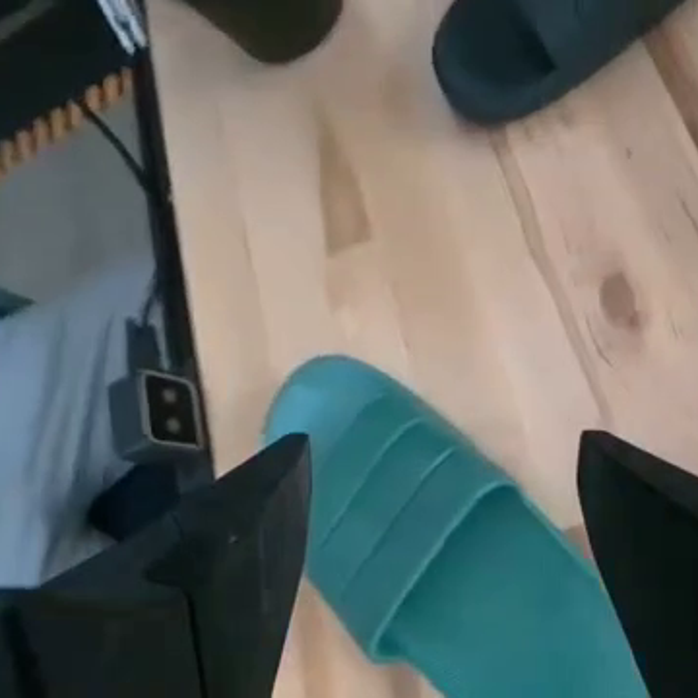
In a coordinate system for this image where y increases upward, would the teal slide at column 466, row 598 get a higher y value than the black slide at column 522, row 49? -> No.
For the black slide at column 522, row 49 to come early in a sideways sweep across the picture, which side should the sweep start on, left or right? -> Right.
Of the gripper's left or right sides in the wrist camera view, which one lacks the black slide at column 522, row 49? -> Left.
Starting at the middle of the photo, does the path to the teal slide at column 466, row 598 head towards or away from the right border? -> Towards.
